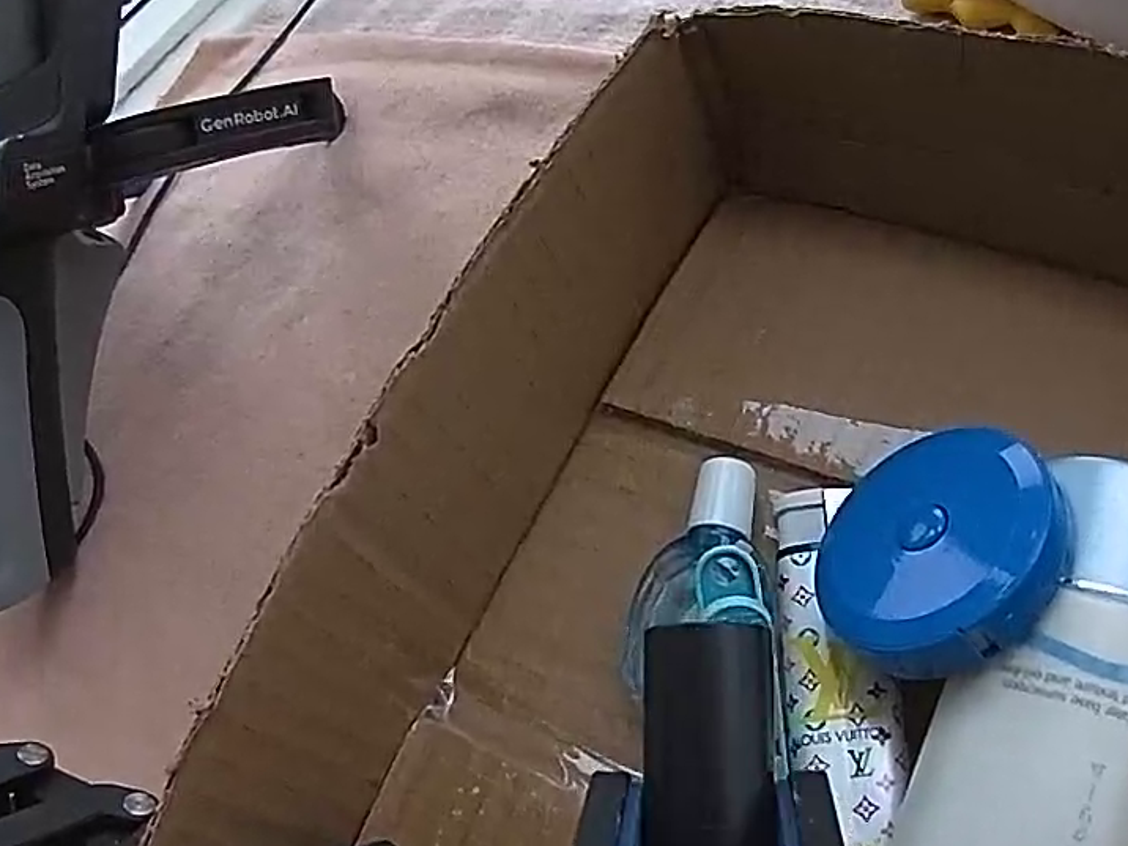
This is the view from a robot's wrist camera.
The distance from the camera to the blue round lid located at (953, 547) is 16.9 cm.
